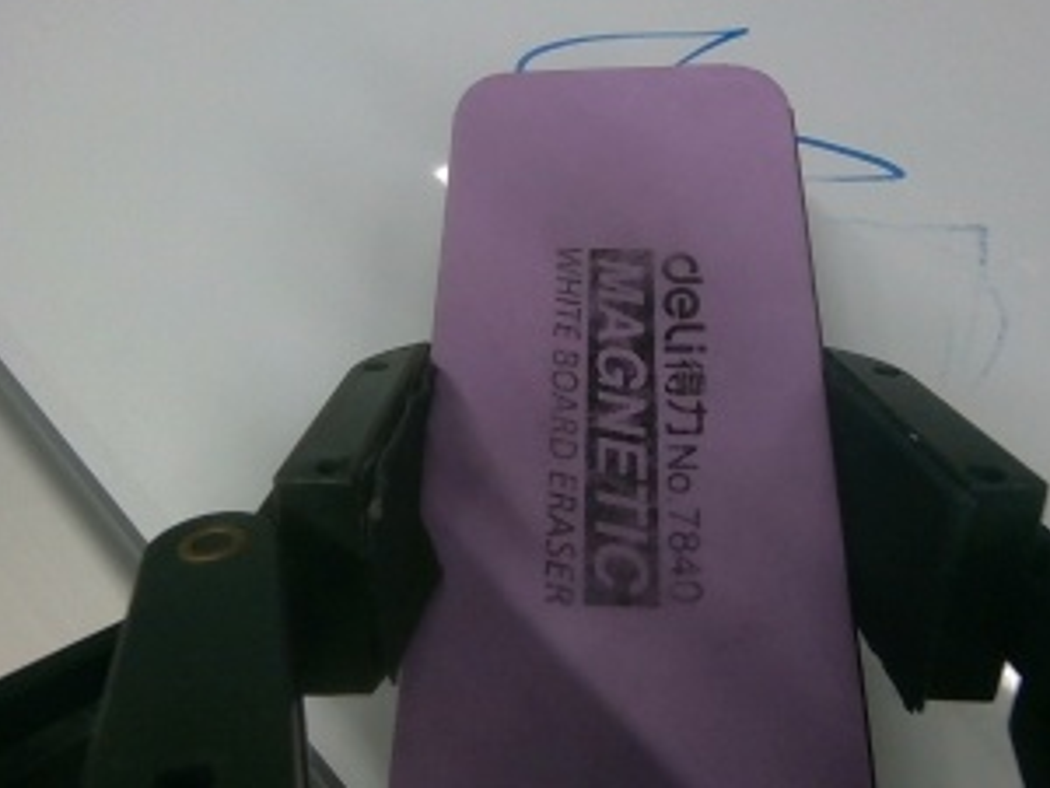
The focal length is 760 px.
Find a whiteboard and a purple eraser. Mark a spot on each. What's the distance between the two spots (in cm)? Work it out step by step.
Whiteboard: at (134, 124), depth ≈ 15.0 cm
Purple eraser: at (631, 656), depth ≈ 7.6 cm
Difference across the image ≈ 11.9 cm
Depth difference = 15.0 − 7.6 = 7.4 cm
Total distance = √(difference across the image² + depth difference²) = √(11.9² + 7.4²) = 14.0 cm
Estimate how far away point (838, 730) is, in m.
0.073
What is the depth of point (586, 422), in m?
0.084
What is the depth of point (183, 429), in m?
0.126
